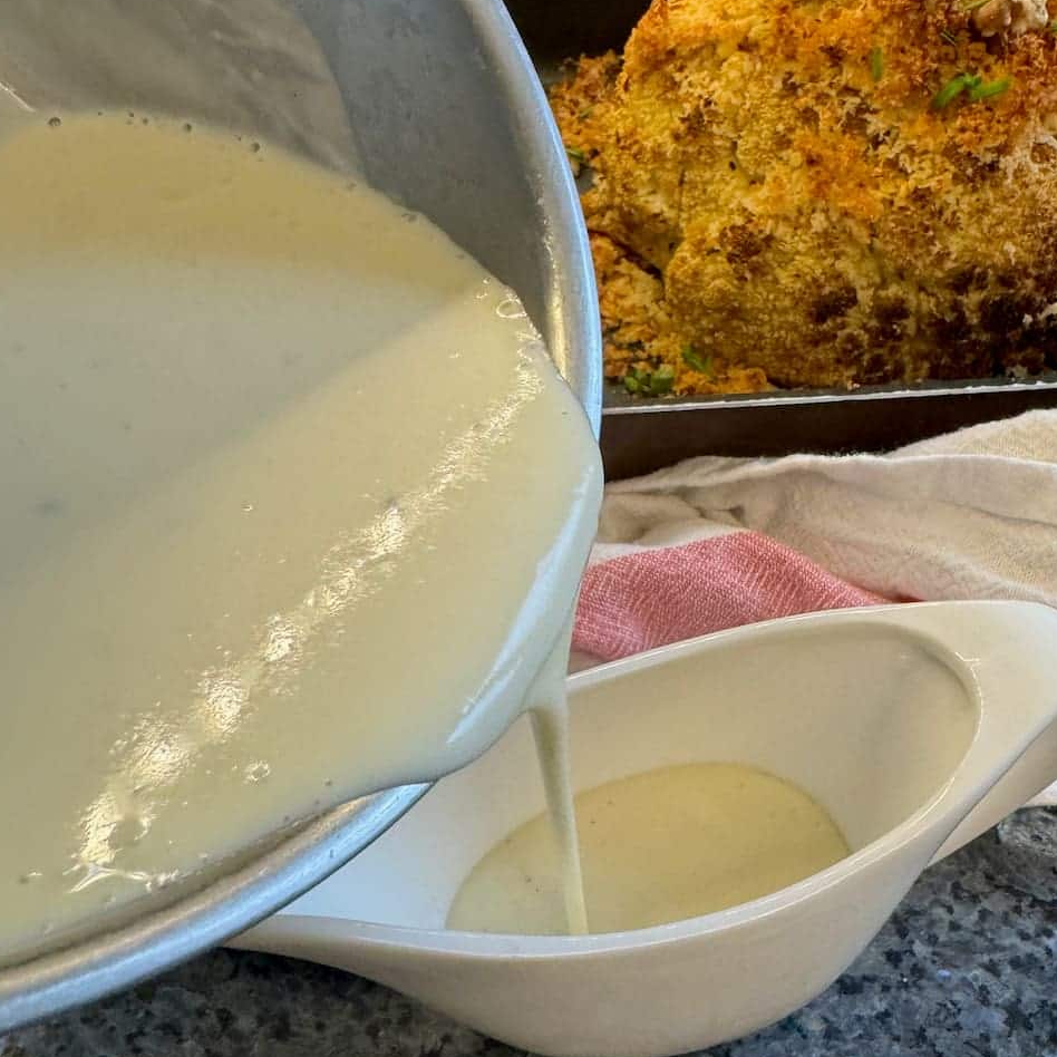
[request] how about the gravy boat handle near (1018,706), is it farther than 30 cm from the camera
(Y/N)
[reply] Y
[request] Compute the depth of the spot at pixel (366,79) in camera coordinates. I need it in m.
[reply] About 0.39 m
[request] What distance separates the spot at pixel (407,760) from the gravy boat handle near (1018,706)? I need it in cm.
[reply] About 13 cm
